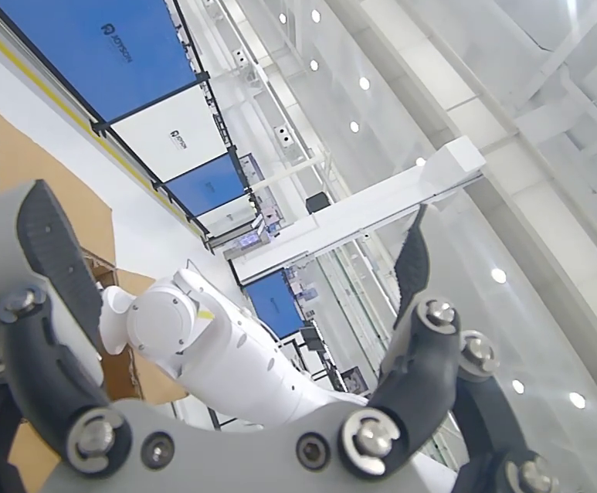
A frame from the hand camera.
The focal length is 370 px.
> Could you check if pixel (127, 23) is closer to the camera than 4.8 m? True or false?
True.
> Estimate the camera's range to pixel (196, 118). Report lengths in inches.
137.2 in.
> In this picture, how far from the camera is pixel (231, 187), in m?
5.013 m.
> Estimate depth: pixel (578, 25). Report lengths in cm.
393.5 cm.
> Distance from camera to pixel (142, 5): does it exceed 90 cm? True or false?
True.
